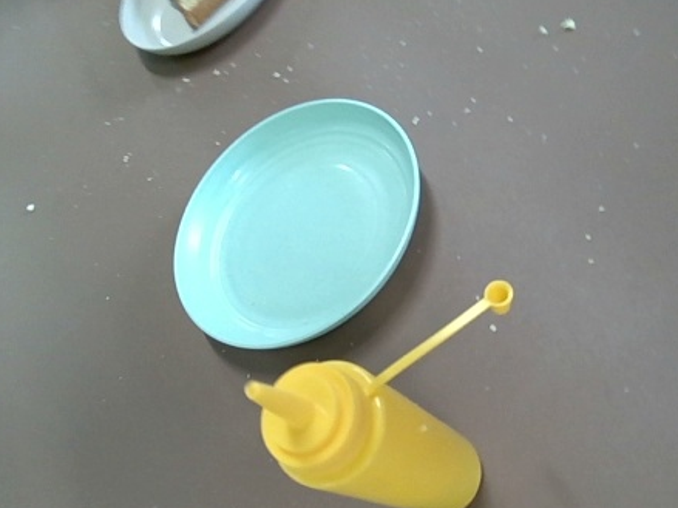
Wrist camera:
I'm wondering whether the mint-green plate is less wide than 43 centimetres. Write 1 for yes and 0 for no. 1
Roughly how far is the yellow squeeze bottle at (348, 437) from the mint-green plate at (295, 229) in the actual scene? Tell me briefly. About 27.1 centimetres.
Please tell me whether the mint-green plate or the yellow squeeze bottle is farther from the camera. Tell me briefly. The mint-green plate is further away.
